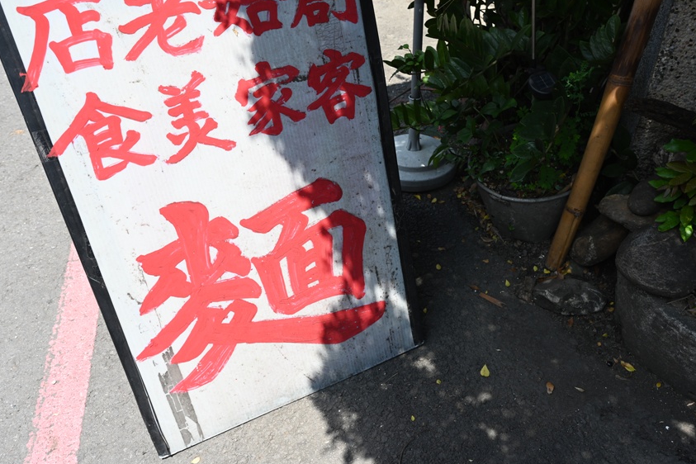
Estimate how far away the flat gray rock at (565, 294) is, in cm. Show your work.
Edge pixels: (533, 287), (605, 305)
Actual size ≈ 20.3 cm
Size in pixels = sqrt((605 - 533)^2 + (305 - 287)^2) = 74 px
Focal length ≈ 550 px
Distance = focal length * actual size / size in pixels = 550 * 20.3 / 74 = 150.9 cm
